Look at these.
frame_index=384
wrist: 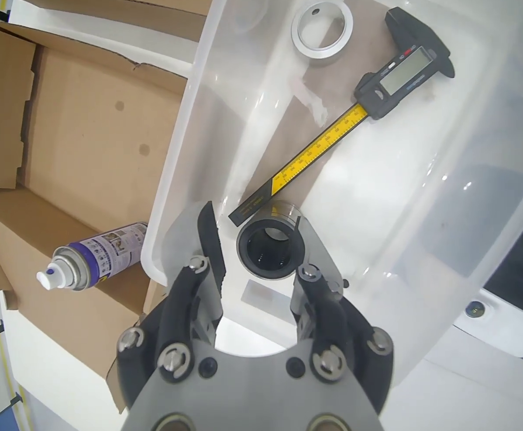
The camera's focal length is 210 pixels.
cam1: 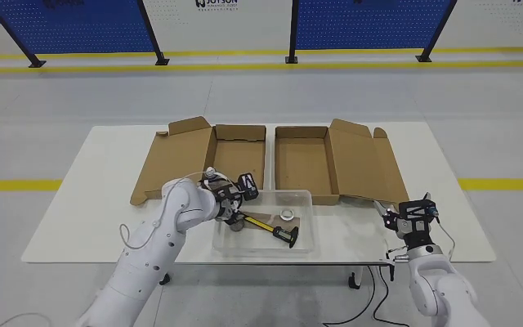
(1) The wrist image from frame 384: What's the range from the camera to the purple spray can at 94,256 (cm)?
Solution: 17
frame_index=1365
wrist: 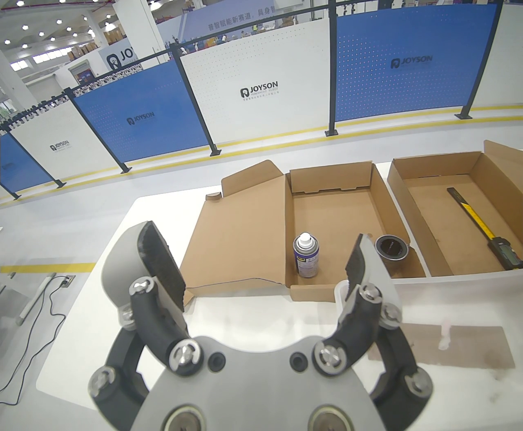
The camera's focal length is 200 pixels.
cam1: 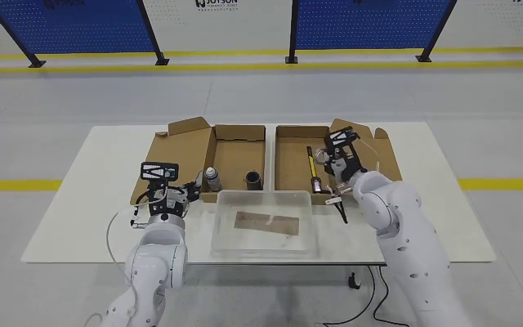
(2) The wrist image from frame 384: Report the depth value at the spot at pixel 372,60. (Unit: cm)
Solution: 18
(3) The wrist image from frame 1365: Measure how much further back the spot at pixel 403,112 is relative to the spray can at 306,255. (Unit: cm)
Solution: 177
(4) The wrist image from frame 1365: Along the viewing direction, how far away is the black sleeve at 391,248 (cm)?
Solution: 33
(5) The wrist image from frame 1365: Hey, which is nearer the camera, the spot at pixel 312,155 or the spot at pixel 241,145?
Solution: spot at pixel 312,155
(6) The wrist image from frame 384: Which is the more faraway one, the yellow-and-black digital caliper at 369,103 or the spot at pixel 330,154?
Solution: spot at pixel 330,154
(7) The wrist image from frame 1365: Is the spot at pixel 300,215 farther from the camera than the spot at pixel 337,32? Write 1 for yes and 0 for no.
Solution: 0
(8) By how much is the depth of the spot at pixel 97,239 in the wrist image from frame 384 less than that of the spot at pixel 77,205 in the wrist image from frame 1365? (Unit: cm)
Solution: 225
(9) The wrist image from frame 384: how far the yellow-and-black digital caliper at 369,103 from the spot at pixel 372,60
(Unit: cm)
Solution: 4
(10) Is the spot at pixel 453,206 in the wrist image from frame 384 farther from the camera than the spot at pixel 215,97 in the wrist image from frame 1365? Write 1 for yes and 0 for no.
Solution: 0
